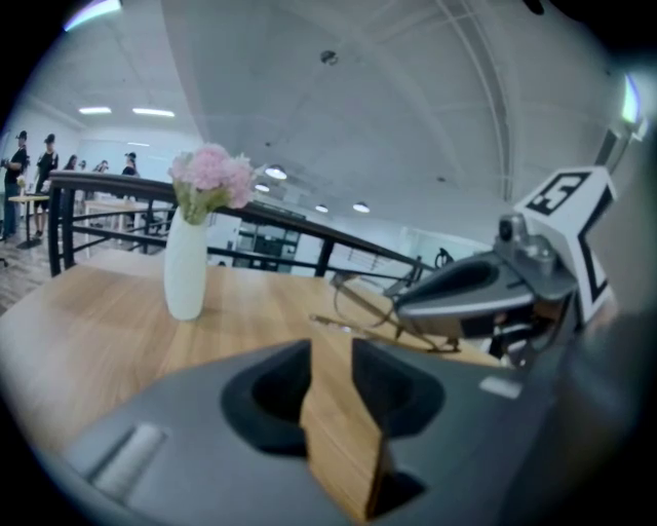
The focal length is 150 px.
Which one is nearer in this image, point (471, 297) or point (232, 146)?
point (471, 297)

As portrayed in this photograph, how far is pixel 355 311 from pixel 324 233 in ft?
1.531

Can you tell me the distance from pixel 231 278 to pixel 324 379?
0.406 m

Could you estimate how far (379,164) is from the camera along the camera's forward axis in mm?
3602

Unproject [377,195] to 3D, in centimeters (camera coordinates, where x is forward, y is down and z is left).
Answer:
(514.5, -236.7, -169.0)

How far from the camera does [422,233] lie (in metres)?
5.215

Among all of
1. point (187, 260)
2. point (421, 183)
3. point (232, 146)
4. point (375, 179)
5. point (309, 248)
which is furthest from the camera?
point (309, 248)

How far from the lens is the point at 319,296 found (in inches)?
21.01

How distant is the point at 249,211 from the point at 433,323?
2.253ft

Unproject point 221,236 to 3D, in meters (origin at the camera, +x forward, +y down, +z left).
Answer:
(4.858, -0.903, 3.908)

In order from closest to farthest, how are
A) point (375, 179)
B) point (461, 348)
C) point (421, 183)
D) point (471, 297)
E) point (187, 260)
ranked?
point (471, 297) < point (187, 260) < point (461, 348) < point (421, 183) < point (375, 179)

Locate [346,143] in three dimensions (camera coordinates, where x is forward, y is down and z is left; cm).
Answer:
(311.6, -280.4, -39.0)

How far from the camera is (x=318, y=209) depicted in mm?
6239

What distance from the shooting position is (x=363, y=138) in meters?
2.842

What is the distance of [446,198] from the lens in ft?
12.751

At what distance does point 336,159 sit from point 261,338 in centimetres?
461.8

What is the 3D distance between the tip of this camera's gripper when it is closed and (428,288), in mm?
89

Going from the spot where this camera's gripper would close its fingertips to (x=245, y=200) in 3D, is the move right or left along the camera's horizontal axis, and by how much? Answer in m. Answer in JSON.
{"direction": "left", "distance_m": 0.146}

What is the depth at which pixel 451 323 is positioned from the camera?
87 millimetres

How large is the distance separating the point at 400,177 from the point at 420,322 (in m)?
4.815

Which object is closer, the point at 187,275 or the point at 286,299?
the point at 187,275

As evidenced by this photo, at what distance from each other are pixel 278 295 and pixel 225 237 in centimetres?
594.0

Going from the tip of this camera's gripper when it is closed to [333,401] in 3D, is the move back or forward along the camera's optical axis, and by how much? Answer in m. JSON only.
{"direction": "forward", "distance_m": 0.062}

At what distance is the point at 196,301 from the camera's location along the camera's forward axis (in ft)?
0.748

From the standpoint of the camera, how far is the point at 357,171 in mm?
4090

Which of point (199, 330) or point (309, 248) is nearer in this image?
point (199, 330)

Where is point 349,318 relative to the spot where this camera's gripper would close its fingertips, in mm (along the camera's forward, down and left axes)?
(322, 113, -49)
